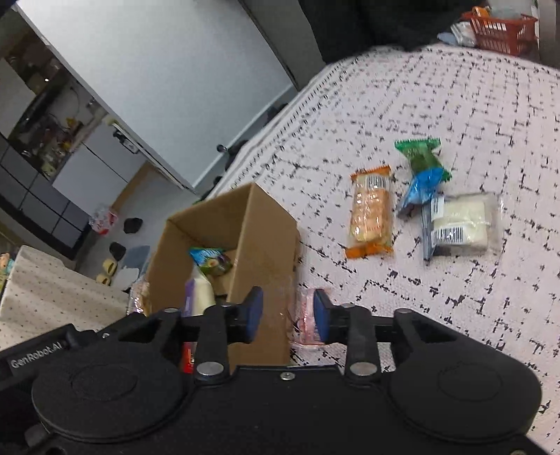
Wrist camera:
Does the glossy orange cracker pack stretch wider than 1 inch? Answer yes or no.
yes
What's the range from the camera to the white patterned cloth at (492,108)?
approximately 9.6 inches
